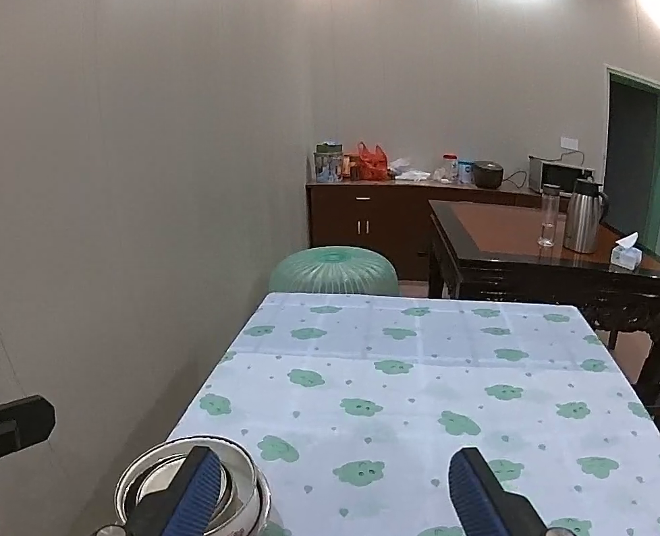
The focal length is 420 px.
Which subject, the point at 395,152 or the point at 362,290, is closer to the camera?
the point at 362,290

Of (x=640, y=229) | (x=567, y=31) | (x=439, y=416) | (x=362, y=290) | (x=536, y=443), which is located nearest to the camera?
(x=536, y=443)

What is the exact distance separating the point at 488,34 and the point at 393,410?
3.42 m

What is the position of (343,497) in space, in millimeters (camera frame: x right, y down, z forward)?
(16, 280, 451)

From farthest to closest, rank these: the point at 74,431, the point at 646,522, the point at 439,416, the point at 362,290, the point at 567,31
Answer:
1. the point at 567,31
2. the point at 362,290
3. the point at 74,431
4. the point at 439,416
5. the point at 646,522

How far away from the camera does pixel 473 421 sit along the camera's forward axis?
57.0cm

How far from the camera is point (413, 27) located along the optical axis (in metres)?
2.97

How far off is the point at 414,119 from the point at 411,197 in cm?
71.2

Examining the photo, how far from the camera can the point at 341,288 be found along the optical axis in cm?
158.8

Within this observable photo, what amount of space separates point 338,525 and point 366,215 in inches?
110.59

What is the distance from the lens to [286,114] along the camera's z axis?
2404mm

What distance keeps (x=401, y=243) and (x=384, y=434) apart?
2669 mm

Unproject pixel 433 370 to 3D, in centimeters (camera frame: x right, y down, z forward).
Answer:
(18.6, 17.9, 70.5)

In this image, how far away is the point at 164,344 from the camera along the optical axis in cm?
103.2

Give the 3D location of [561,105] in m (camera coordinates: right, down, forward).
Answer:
(1.945, -1.490, 2.976)

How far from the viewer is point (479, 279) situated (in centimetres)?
120.8

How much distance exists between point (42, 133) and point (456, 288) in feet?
3.88

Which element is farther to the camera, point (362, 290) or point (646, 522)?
point (362, 290)

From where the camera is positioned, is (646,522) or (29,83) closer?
(646,522)

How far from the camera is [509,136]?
3129 millimetres

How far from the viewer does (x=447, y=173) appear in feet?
10.63

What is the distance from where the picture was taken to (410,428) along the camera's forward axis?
1.855ft

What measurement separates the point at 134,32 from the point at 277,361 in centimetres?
86.7
